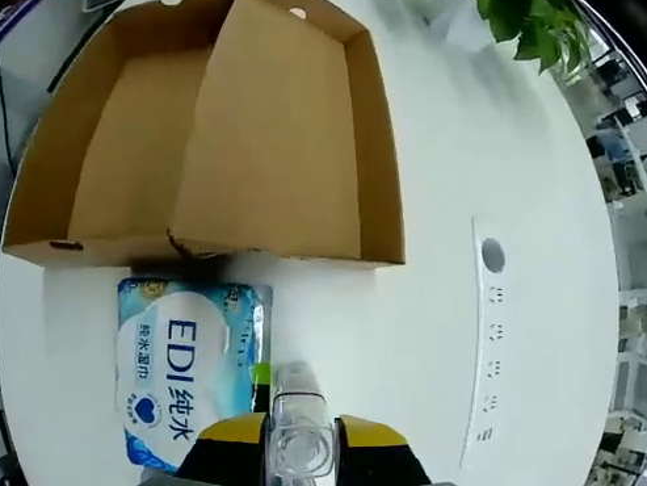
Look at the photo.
3D dist the round white counter seen at (487,147) to pixel (362,313): 30.1 cm
distance from the open brown cardboard shoe box seen at (214,141) to pixel (226,330): 11.4 cm
larger camera distance the open brown cardboard shoe box seen at (214,141) or pixel (362,313): pixel (362,313)
deeper of the round white counter seen at (487,147) and pixel (226,330): the round white counter seen at (487,147)
pixel (114,418) to pixel (68,308) straight line: 11.2 cm
camera distance pixel (492,100) minus pixel (68,308): 20.4 cm
